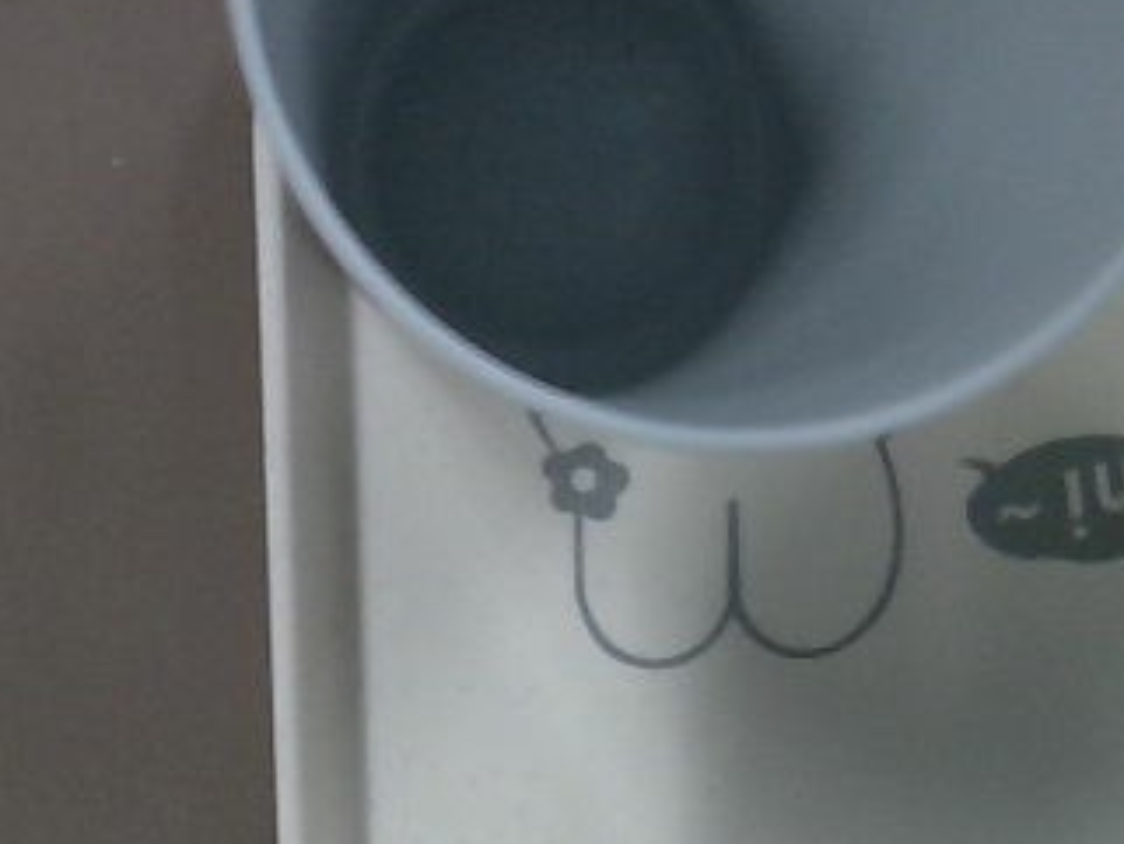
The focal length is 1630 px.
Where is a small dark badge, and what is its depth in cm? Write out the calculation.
Pixel: (1080, 499)
Edges: (1076, 439), (1076, 562)
Size in pixels = 562 - 439 = 123 px
Real size ~ 1.6 cm
Depth = focal length * real size / size in pixels = 1630 * 1.6 / 123 = 21.2 cm
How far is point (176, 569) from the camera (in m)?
0.205
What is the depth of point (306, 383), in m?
0.199
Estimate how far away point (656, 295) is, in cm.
20.1
